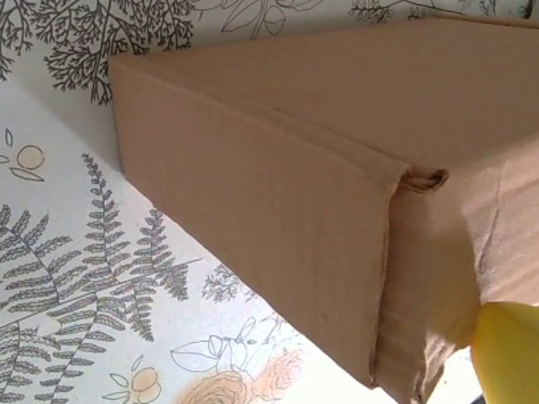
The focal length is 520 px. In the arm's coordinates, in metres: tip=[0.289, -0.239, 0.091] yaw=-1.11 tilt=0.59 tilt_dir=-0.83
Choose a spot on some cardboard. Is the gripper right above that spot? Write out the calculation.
Cardboard: at (393, 176)
Spot straight below the gripper: (72, 197)
Offset right in the image ≈ 0.014 m
Offset up in the image ≈ 0.034 m
Image right, in the arm's axes = (cos(yaw), sin(yaw)) = (cos(-1.11), sin(-1.11)) = (0.445, -0.896)
Image up, in the arm's axes = (-sin(yaw), cos(yaw)) = (0.896, 0.445)
Move = offset right * image right + offset up * image up = 0.014 * (0.445, -0.896) + 0.034 * (0.896, 0.445) = (0.037, 0.003) m
Goal = tip + move = (0.289, -0.239) + (0.037, 0.003) = (0.326, -0.236) m
Length of the move = sqrt(0.037^2 + 0.003^2) = 0.037 m
Lined up (within 0.02 m)? 0.037 >= 0.02, so no
